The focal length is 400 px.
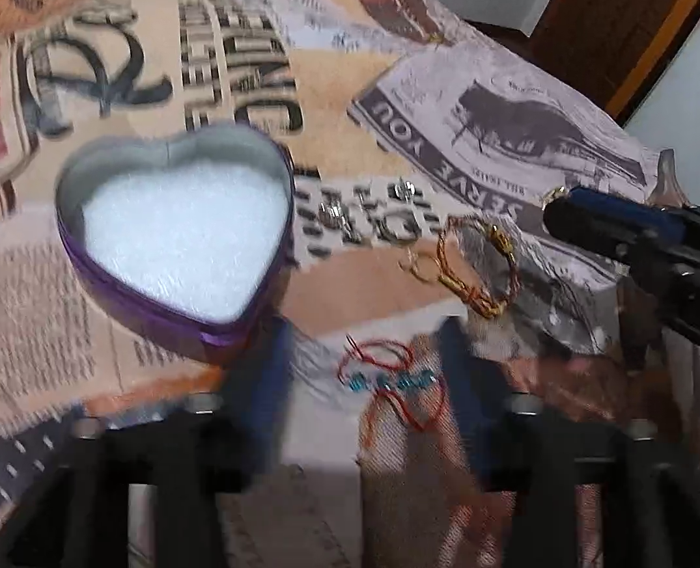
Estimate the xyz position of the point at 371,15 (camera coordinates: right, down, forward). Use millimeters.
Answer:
(25, -340, 428)

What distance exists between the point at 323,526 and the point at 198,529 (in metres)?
0.088

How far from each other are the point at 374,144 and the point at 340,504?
8.01 inches

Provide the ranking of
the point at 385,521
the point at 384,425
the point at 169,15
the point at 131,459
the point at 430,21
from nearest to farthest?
the point at 131,459 < the point at 385,521 < the point at 384,425 < the point at 169,15 < the point at 430,21

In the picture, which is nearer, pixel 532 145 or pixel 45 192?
pixel 45 192

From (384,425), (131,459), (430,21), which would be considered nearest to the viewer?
(131,459)

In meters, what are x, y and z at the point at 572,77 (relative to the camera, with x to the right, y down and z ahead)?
(1.140, -1.019, 1.607)

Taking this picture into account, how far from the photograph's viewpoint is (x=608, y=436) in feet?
0.228

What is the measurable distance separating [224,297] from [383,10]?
1.653 ft

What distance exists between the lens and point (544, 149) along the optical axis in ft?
0.864

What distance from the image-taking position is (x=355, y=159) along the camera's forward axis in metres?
0.232

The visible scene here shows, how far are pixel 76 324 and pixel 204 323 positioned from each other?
6.3cm

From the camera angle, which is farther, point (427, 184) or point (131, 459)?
point (427, 184)

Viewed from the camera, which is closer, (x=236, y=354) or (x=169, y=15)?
(x=236, y=354)

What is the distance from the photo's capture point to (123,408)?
0.399ft

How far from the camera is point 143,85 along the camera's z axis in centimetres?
19.7

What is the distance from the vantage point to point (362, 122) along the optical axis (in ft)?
0.795

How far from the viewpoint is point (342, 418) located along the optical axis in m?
0.151

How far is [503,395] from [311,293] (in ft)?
0.358

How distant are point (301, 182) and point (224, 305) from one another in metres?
0.103

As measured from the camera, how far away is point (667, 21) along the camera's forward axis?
66.7 centimetres

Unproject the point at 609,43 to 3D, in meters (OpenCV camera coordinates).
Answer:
(1.231, -1.089, 1.333)

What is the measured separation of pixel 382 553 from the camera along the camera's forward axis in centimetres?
12.0
